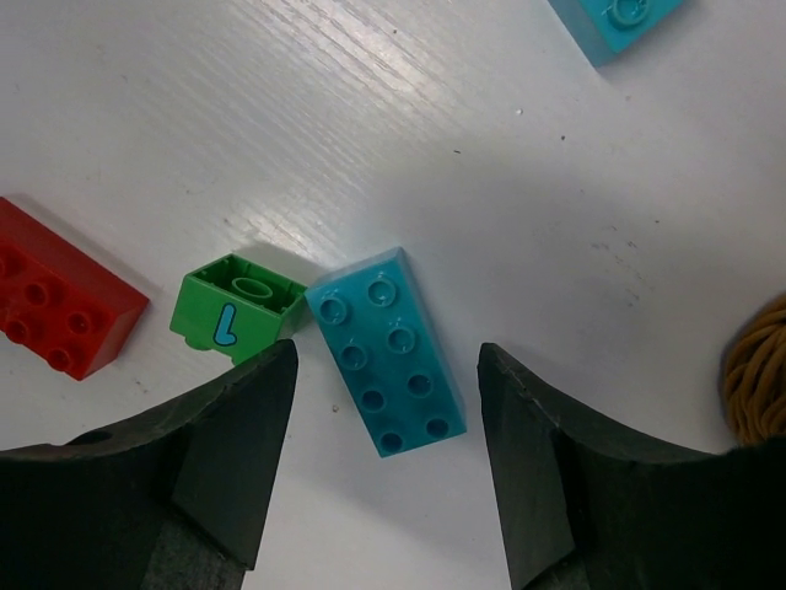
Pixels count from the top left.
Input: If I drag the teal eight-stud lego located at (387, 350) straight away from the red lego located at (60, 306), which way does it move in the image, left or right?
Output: Right
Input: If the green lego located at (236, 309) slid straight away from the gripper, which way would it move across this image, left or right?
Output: Left
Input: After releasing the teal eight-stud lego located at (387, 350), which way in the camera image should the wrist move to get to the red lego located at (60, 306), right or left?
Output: Left
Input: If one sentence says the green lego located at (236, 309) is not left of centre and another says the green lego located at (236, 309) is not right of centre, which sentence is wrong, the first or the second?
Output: The first
